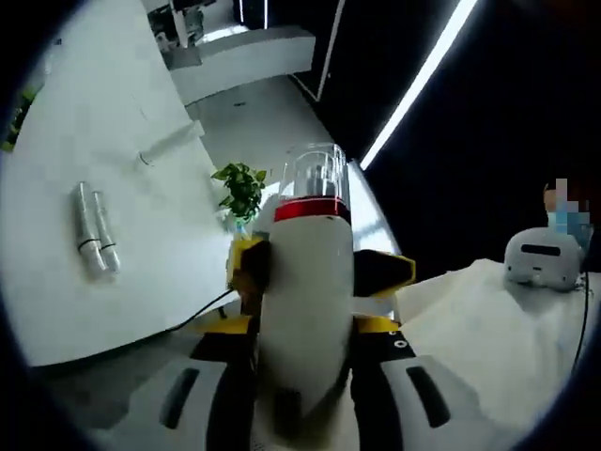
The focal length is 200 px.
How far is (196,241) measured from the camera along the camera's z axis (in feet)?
2.03

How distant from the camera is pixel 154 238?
1.130 ft

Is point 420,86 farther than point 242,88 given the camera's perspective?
No

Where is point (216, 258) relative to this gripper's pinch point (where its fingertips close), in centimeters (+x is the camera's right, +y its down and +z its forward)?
(-36.9, 9.0, 65.3)

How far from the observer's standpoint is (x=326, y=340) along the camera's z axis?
2.87 inches

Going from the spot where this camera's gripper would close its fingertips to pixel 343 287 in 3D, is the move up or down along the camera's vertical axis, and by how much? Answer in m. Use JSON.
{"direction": "up", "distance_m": 0.024}

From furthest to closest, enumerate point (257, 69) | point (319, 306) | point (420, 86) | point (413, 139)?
1. point (257, 69)
2. point (413, 139)
3. point (420, 86)
4. point (319, 306)

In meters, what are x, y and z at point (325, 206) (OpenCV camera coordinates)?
(0.010, -0.009, 0.090)

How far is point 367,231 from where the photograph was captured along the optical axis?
2.87 meters

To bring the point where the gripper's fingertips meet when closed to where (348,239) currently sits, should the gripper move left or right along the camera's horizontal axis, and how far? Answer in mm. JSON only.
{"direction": "right", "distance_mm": 24}

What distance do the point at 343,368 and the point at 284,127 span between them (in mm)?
3431

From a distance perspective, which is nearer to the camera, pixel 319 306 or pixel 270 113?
pixel 319 306

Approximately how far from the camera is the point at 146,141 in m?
0.38

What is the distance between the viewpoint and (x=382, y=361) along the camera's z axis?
0.199 ft

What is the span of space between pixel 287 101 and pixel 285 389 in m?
3.95

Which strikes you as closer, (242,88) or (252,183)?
(252,183)

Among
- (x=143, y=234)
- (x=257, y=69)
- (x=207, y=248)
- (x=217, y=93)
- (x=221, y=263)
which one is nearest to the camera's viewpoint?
(x=143, y=234)

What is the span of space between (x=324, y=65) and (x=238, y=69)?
1324mm

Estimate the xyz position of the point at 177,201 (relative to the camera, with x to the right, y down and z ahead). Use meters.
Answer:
(-0.413, -0.080, 0.553)

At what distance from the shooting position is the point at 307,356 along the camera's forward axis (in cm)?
7.0

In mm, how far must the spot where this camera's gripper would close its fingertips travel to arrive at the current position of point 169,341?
297

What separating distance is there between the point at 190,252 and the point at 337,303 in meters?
0.58

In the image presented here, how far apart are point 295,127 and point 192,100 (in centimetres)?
178.1

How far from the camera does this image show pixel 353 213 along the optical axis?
2901 millimetres

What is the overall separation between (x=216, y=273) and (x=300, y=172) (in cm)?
72.0

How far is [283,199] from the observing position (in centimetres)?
9.7

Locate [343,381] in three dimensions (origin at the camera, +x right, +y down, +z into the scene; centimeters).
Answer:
(1.8, 7.3, 7.0)
